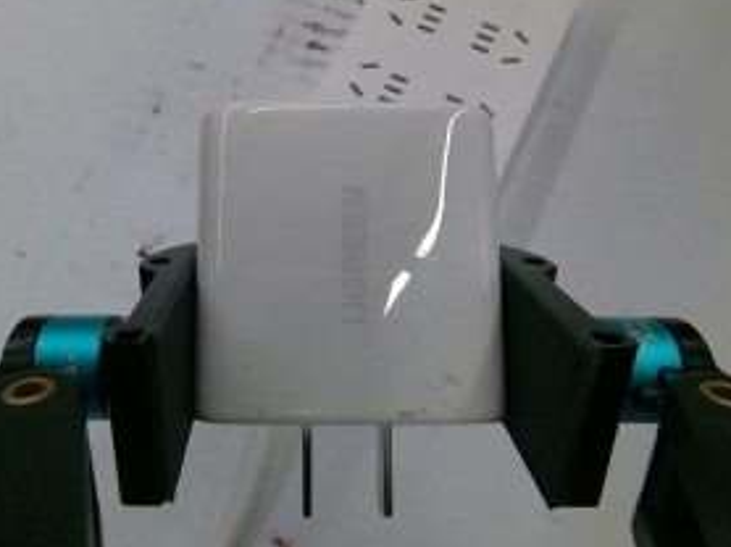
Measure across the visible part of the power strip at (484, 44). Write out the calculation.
True span ≈ 8.2 cm
Edges: (376, 0), (546, 70)
Apparent span = √((546 − 376)² + (70 − 0)²) = 184 px
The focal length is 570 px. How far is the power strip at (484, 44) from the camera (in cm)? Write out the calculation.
Depth = focal length × true span / apparent span = 570 × 8.2 / 184 = 25.4 cm
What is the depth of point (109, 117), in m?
0.283
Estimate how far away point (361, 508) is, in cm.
21.8
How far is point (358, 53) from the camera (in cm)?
25.1
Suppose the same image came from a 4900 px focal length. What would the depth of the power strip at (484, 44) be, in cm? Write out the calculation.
Depth = focal length × true span / apparent span = 4900 × 8.2 / 184 = 218.4 cm
